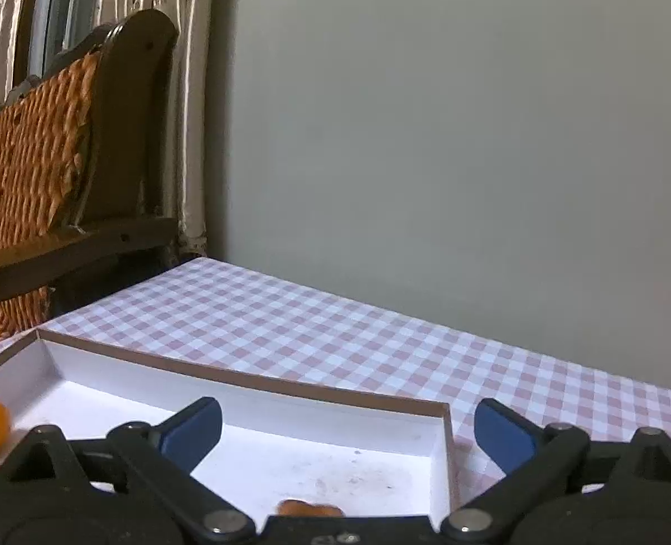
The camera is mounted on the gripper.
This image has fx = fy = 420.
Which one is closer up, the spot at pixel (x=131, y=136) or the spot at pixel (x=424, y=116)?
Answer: The spot at pixel (x=424, y=116).
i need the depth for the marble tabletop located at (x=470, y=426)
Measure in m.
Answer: I can't spot any marble tabletop.
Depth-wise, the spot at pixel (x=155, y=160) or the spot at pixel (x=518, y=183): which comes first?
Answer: The spot at pixel (x=518, y=183).
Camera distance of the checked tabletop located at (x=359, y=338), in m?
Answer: Approximately 0.409 m.
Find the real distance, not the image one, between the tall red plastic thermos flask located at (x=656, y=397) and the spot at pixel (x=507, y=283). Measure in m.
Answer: This image doesn't seem to have a tall red plastic thermos flask in it.
